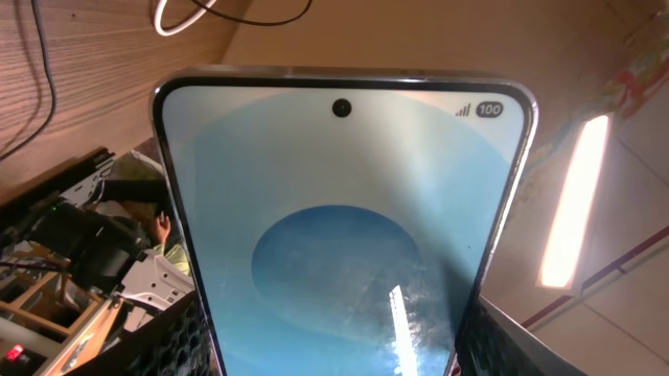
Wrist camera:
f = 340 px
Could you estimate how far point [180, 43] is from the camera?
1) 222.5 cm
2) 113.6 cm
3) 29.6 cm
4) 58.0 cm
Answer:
4
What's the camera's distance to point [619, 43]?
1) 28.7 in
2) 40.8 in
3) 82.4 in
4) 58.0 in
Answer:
1
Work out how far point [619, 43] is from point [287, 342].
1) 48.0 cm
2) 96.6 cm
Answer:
2
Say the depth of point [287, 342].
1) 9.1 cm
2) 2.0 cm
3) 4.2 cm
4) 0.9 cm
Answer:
1
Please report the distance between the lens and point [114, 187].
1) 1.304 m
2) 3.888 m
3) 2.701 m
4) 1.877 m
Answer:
4
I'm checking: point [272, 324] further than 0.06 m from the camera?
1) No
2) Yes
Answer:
2
